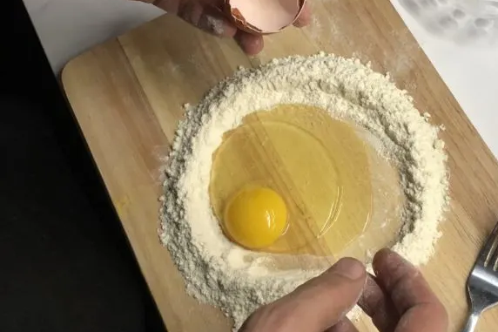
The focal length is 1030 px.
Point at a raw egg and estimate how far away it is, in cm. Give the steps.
Position in the image: (306, 185)
Endpoints: (213, 160), (402, 212)
Size in pixels = √((402 − 213)² + (212 − 160)²) = 196 px
Actual size ≈ 11.0 cm
Depth = focal length × actual size ÷ size in pixels = 1030 × 11.0 ÷ 196 = 57.8 cm
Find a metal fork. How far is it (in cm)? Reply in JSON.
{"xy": [481, 299], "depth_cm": 54.2}
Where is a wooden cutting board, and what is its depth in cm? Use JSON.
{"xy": [347, 26], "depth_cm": 60.7}
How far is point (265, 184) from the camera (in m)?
0.579
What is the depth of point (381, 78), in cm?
58.8
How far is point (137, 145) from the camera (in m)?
0.586
